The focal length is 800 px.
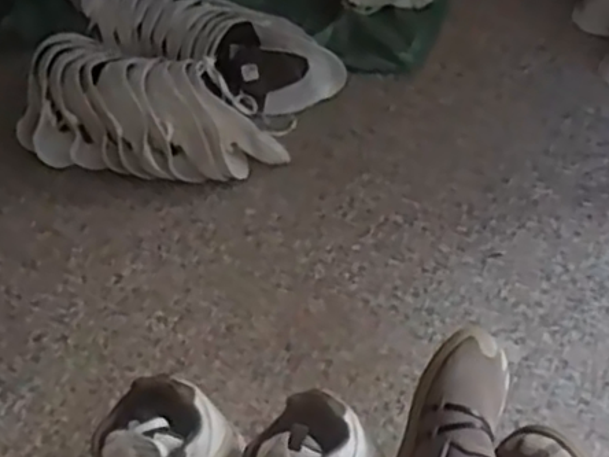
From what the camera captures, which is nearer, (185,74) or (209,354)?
(209,354)

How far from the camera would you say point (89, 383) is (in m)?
1.02

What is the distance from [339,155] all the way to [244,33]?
0.900 feet

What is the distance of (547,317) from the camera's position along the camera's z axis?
1.01 m

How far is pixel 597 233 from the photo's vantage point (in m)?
1.10

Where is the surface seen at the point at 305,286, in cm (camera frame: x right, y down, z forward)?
(0.1, 7.8, 108.8)

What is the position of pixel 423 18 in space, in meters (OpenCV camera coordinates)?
(0.230, -0.407, 1.541)

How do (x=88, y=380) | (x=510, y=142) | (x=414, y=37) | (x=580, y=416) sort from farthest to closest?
(x=414, y=37)
(x=510, y=142)
(x=88, y=380)
(x=580, y=416)

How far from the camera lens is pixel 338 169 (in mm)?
1253

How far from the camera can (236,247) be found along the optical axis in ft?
3.79

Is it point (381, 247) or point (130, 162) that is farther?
point (130, 162)

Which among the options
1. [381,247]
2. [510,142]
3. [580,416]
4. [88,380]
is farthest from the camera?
[510,142]

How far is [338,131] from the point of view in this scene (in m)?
1.32

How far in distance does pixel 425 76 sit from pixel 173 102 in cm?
45.6

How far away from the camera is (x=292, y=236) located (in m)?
1.16

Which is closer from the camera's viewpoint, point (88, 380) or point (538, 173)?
point (88, 380)

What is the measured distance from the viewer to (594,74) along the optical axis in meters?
1.35

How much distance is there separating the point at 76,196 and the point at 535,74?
31.23 inches

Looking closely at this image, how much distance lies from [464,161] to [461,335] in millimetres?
526

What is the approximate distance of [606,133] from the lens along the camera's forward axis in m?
1.24

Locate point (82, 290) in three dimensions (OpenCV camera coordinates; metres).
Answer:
(-0.306, 0.085, 1.130)

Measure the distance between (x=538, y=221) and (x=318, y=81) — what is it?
45.0cm

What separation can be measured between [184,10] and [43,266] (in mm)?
505
